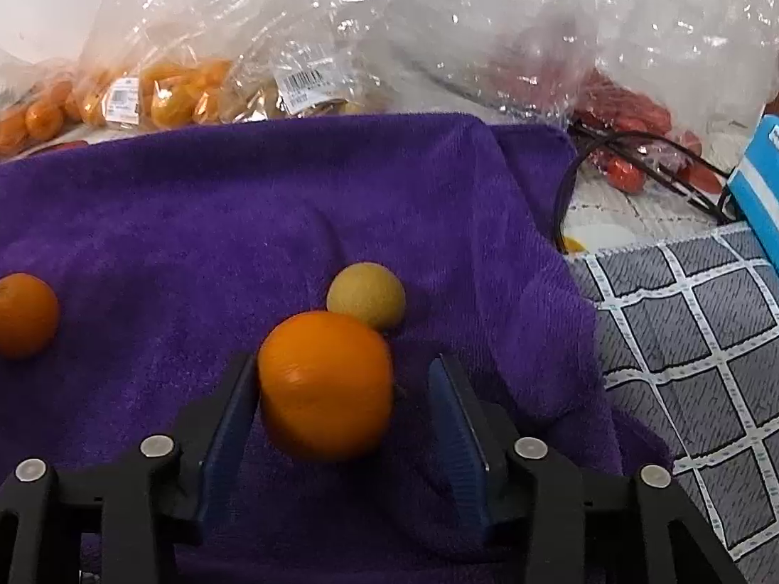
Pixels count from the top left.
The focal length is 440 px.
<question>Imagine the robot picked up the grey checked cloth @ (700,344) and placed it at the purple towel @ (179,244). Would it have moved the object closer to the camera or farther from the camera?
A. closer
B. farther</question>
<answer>B</answer>
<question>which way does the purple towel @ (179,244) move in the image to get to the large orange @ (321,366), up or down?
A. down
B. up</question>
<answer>A</answer>
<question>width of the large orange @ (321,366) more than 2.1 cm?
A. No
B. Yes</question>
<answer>B</answer>
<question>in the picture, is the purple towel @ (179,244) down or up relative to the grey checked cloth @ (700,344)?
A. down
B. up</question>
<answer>B</answer>
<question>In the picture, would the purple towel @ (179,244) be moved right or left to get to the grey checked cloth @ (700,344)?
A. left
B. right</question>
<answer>B</answer>
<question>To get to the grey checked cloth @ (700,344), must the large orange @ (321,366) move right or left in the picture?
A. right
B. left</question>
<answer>A</answer>
